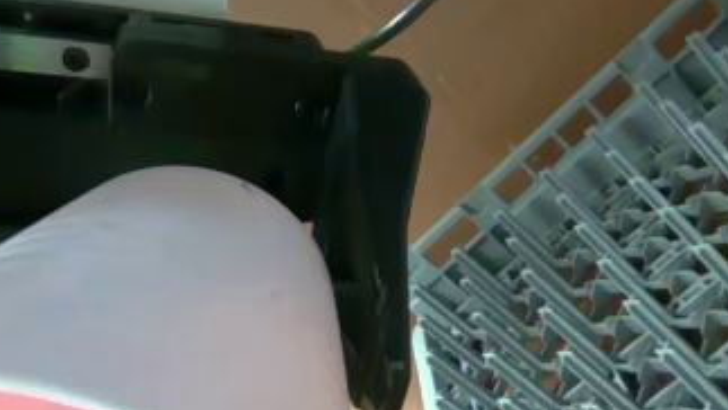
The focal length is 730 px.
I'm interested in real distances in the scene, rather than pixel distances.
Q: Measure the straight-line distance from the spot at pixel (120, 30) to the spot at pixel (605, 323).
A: 49.9cm
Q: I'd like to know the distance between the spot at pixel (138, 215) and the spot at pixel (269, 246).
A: 2.1cm
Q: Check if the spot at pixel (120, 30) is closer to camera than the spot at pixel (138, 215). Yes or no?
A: No
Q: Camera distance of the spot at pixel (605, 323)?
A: 57.5cm
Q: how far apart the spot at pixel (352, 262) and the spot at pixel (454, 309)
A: 56.8cm
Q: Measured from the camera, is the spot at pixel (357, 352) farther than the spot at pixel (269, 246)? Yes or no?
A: Yes
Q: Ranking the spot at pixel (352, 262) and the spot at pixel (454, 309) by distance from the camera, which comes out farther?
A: The spot at pixel (454, 309)
